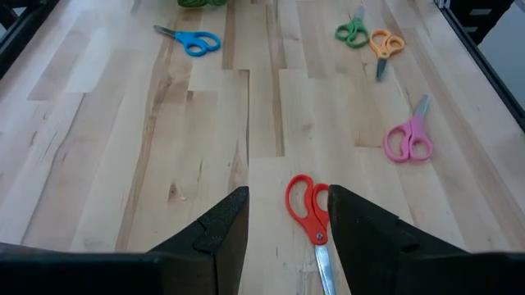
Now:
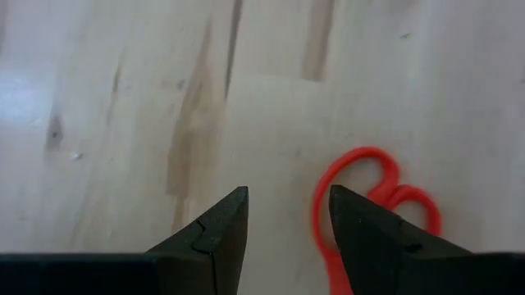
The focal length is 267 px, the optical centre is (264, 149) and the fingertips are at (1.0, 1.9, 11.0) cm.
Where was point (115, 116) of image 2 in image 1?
[201, 179]
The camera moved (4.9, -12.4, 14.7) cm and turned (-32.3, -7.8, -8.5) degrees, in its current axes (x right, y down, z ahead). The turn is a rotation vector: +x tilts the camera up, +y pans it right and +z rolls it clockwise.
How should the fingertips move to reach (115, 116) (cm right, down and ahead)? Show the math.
Match in image 1: (201, 179)
Lens distortion: small
Without the rotation = (201, 179) rotated by (32.3, 7.8, 8.5) degrees = (242, 13)
Shift in x = 242 - 115 = 127 px
Pixels from centre = 242 - 264 = -22 px
Depth = (focal length * move right - pixels from centre * move ahead) / shift = (267 * 4.9 - (-22) * 14.7) / 127 = (1308.3 - (-323.4)) / 127 = 1631.7 / 127 = 12.8 cm
Right of the camera: about -7.3 cm
Down from the camera: about -1.6 cm
Offset = (right, down, depth) - fingertips = (-7.3, -1.6, 12.8) - (1.0, 1.9, 11.0) = (-8.3, -3.5, 1.8) cm
If I closed now, would that point be between the fingertips? no
